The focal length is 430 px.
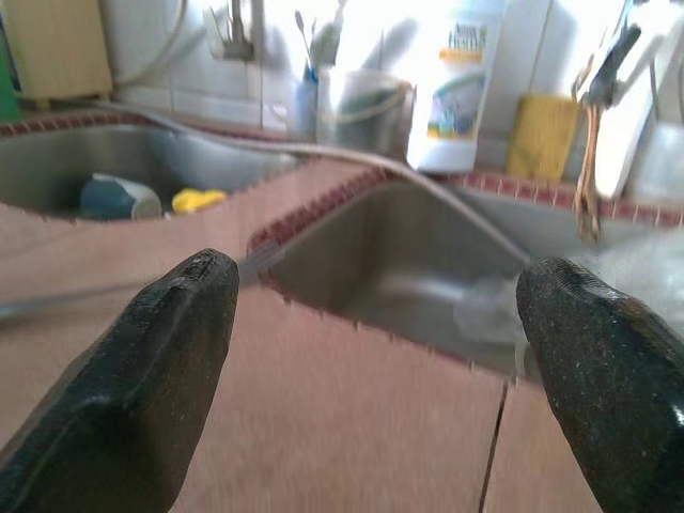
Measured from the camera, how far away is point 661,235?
1.299 feet

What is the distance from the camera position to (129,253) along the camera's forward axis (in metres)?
0.276

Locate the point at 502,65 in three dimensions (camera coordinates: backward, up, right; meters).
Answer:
(-0.506, 0.220, 0.190)

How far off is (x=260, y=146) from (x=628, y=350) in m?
0.563

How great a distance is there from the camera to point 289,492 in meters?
0.136

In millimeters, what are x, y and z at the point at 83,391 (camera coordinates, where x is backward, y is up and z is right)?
(-55, -18, -33)

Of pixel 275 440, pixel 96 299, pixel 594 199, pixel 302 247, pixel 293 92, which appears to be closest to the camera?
pixel 275 440

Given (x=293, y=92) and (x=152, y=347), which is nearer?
(x=152, y=347)

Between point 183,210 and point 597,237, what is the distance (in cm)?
48.1

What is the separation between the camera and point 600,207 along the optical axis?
45.0 cm

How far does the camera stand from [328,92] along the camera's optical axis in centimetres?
49.7

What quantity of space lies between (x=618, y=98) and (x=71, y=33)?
30.14 inches

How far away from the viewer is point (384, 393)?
0.583 ft

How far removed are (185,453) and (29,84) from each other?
0.766m

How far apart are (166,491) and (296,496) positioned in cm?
8.2

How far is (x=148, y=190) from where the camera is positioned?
641 millimetres

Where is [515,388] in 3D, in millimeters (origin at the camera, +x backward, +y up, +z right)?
(-186, -59, 75)

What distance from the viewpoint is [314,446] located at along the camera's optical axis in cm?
15.2

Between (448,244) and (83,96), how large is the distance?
0.645 meters

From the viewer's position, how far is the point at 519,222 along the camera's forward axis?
1.568ft

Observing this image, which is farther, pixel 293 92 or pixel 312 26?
pixel 293 92

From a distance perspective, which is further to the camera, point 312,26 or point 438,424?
point 312,26

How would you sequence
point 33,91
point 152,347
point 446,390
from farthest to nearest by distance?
point 33,91 > point 446,390 > point 152,347
